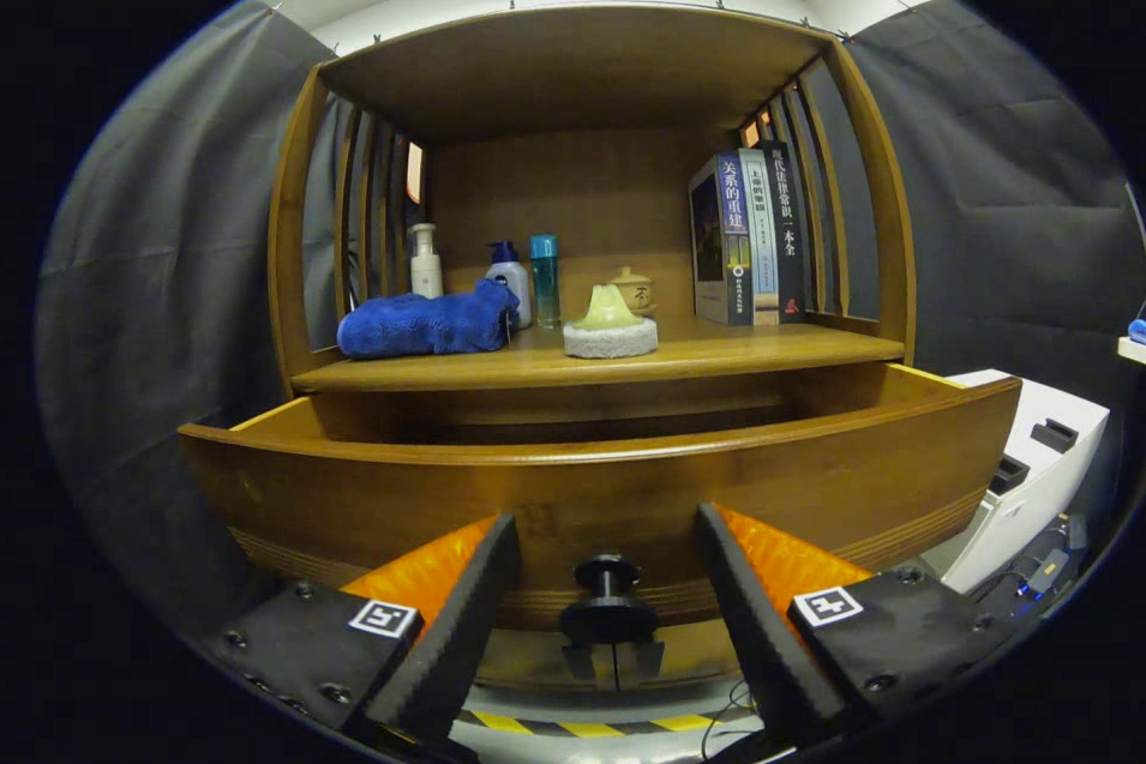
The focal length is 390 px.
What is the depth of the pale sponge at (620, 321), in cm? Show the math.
True size ~ 6.4 cm
Endpoints: (576, 321), (653, 321)
Size in the image = 653 - 576 = 77 px
Distance = focal length * true size / size in the image = 390 * 6.4 / 77 = 32.4 cm
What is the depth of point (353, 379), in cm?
27.8
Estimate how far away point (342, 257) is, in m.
0.370
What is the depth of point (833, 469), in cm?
14.4
